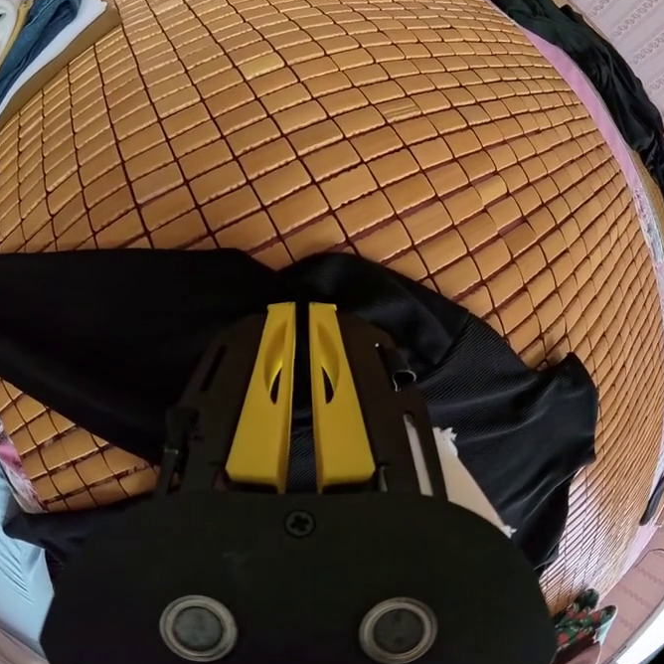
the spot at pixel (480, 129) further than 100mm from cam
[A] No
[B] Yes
[B] Yes
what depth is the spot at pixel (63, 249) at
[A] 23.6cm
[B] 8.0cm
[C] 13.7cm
[C] 13.7cm
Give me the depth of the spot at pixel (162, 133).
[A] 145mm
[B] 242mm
[A] 145mm
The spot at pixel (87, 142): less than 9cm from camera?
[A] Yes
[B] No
[B] No
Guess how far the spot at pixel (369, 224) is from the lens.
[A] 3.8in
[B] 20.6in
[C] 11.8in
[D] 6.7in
[D] 6.7in
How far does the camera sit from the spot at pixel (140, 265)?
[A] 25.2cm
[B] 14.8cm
[B] 14.8cm
